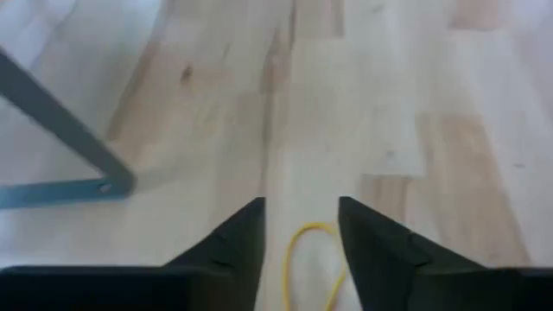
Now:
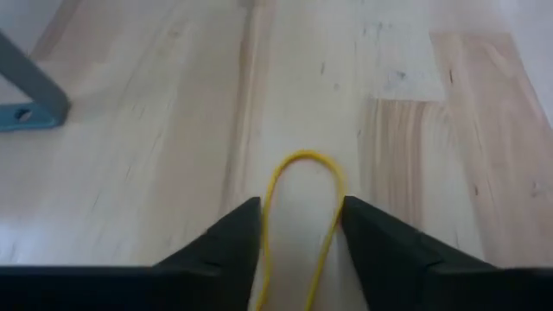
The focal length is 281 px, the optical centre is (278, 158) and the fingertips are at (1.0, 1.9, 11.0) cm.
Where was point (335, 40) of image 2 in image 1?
[340, 124]
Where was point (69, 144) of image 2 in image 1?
[136, 211]
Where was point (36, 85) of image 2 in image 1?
[107, 164]
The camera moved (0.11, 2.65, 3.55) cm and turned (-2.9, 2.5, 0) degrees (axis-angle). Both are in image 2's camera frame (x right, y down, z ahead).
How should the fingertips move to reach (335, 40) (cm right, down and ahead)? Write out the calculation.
Match in image 1: (340, 124)
Lens distortion: small
Without the rotation = (340, 124) rotated by (2.9, -2.5, 0) degrees = (328, 110)
Disparity in y = 110 - 40 = 70 px
Pixels from centre = 110 - 158 = -48 px
Depth = (focal length * move down - pixels from centre * move ahead) / disparity = (281 * 2.65 - (-48) * 3.55) / 70 = (744.65 - (-170.4)) / 70 = 915.05 / 70 = 13.1 cm
Right of the camera = (x - centre x) * depth / focal length = (335 - 278) * 13.1 / 281 = 2.7 cm
Down from the camera = (y - centre y) * depth / focal length = (40 - 158) * 13.1 / 281 = -5.5 cm
From the fingertips = (right, down, depth) - fingertips = (2.7, -5.5, 13.1) - (1.0, 1.9, 11.0) = (1.7, -7.4, 2.1) cm
If I closed now, would that point be between the fingertips? no
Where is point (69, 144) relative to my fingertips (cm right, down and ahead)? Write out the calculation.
Match in image 1: (136, 211)
Lens distortion: small
Without the rotation = (136, 211) rotated by (2.9, -2.5, 0) degrees = (122, 197)
Disparity in x = 122 - 69 = 53 px
Pixels from centre = 122 - 278 = -156 px
Depth = (focal length * move right - pixels from centre * move ahead) / disparity = (281 * 0.11 - (-156) * 3.55) / 53 = (30.91 - (-553.8)) / 53 = 584.71 / 53 = 11.0 cm
Right of the camera = (x - centre x) * depth / focal length = (69 - 278) * 11.0 / 281 = -8.2 cm
Down from the camera = (y - centre y) * depth / focal length = (144 - 158) * 11.0 / 281 = -0.5 cm
From the fingertips = (right, down, depth) - fingertips = (-8.2, -0.5, 11.0) - (1.0, 1.9, 11.0) = (-9.2, -2.4, 0.0) cm
If I closed now, would that point be between the fingertips? no
